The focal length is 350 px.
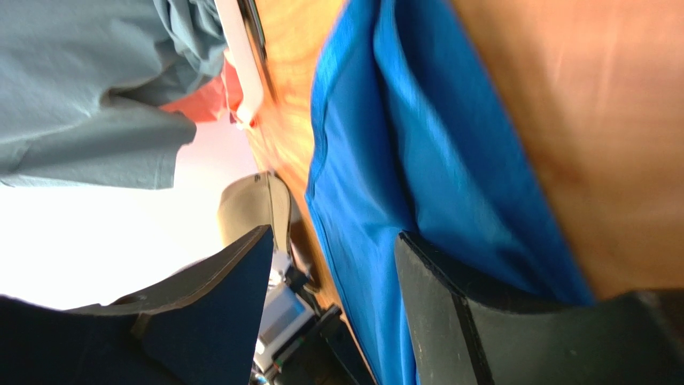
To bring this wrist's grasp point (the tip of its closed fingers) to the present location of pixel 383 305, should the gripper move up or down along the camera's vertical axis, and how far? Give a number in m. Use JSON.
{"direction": "down", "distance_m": 0.045}

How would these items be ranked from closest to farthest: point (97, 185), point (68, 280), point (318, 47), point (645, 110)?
point (645, 110) → point (318, 47) → point (97, 185) → point (68, 280)

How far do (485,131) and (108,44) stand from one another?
1.681 feet

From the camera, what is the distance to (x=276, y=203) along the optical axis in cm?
48.2

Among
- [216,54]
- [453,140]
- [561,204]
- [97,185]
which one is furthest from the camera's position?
[97,185]

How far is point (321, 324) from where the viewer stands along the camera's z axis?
0.280 metres

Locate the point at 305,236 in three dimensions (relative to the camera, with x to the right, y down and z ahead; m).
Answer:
(-0.042, 0.058, 0.446)

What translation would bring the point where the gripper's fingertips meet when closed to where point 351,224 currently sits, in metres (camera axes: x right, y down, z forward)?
(0.008, 0.001, 0.045)

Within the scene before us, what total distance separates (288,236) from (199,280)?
341mm

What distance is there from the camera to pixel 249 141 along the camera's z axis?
80.1 cm

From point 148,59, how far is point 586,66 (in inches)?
20.37

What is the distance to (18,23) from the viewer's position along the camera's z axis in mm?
399

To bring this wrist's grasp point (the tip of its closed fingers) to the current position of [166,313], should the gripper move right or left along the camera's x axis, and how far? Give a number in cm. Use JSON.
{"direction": "left", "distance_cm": 2.9}

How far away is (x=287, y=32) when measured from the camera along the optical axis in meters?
0.224

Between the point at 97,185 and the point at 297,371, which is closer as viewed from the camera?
the point at 297,371

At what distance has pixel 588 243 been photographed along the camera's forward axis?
0.070 metres

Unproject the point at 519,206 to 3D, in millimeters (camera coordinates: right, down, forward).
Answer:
(44, 4, 83)

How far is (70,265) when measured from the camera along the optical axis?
32.69 inches

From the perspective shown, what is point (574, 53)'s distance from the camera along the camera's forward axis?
0.198ft

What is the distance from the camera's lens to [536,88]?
0.070m

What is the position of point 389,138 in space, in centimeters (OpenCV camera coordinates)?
(1.9, -2.0, 13.0)

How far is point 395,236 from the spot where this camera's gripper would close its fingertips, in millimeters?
25

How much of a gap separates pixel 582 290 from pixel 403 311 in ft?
0.352

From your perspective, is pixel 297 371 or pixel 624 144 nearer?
pixel 624 144

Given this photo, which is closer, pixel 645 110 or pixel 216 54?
pixel 645 110

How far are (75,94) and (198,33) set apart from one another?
0.185 meters

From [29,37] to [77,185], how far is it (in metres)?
0.191
